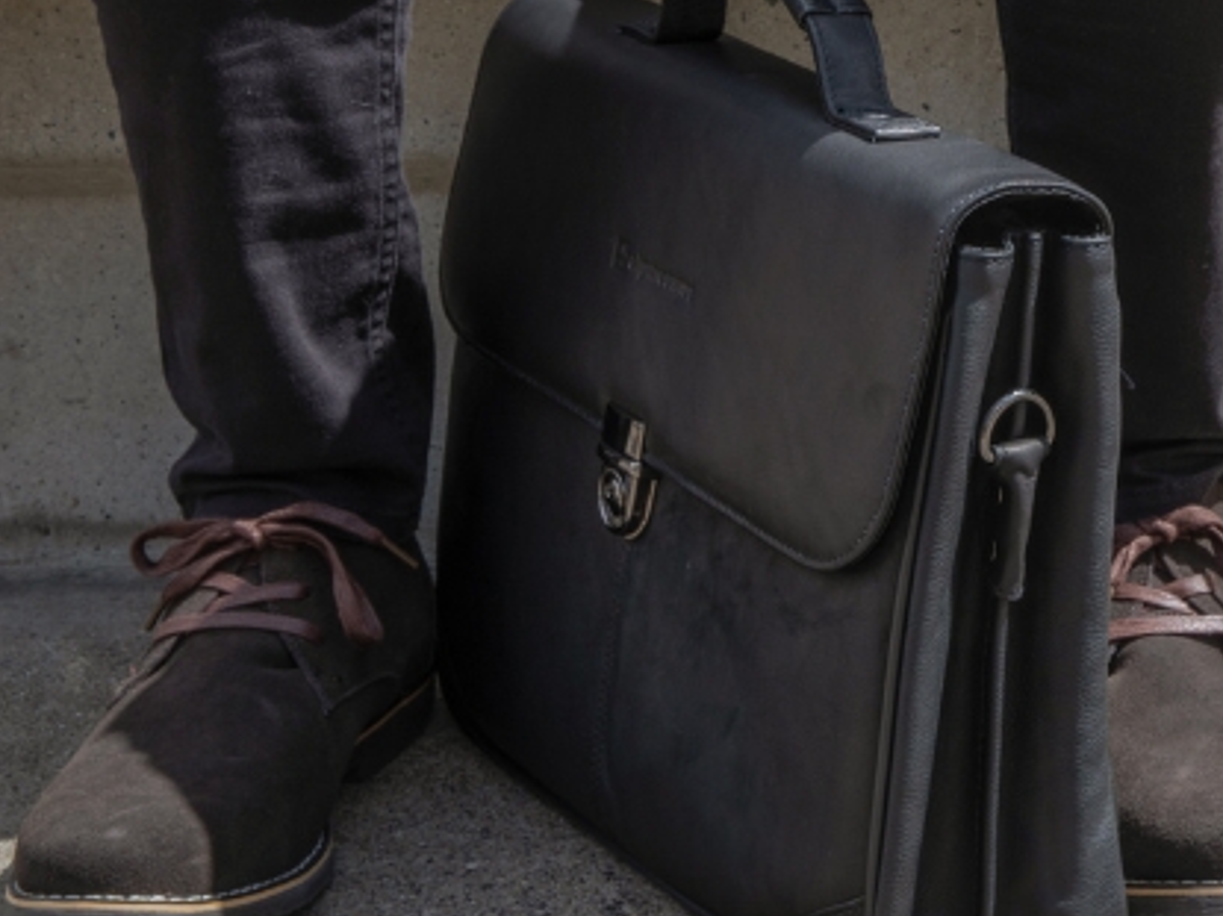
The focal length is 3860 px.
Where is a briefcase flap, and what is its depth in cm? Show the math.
Location: (717, 260)
Edge pixels: (475, 89), (917, 407)
Span in pixels = √((917 - 475)² + (407 - 89)²) = 545 px
Physical span ≈ 19.1 cm
Depth = focal length × physical span / span in pixels = 3860 × 19.1 / 545 = 135.3 cm
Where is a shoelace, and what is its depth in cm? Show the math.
Location: (240, 593)
Edge pixels: (137, 569), (416, 564)
Span in pixels = √((416 - 137)² + (569 - 564)²) = 279 px
Physical span ≈ 10.8 cm
Depth = focal length × physical span / span in pixels = 3860 × 10.8 / 279 = 149.4 cm
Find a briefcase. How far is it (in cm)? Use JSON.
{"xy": [791, 493], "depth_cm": 130.9}
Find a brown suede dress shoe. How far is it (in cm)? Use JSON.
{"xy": [234, 731], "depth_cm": 141.9}
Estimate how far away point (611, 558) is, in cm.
142.0
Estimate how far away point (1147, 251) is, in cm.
142.6
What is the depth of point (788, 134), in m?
1.328
